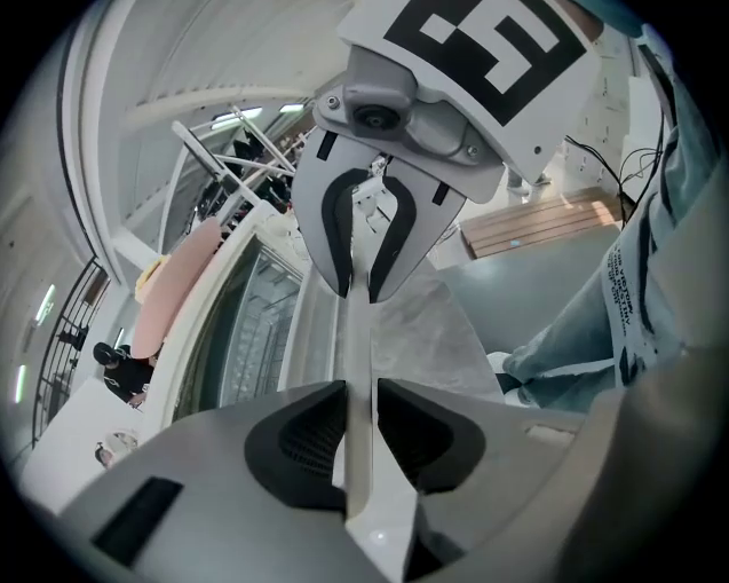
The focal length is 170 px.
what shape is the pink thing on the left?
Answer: Long rounded oval
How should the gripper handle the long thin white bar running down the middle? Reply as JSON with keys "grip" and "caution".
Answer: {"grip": "close the jaws on both sides of the bar with moderate force", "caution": "don't twist or yank it sideways, it could bend or slip"}
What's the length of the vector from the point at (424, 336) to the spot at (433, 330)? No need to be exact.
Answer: 0.02 metres
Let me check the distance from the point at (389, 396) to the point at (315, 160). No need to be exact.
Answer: About 0.14 metres.
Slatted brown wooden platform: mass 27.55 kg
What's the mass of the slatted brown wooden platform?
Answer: 27.55 kg
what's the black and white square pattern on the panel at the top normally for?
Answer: Visual tracking or pose estimation
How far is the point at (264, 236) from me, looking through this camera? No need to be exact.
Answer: Approximately 0.25 metres.
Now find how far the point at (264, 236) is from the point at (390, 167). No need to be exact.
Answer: Just about 0.25 metres.
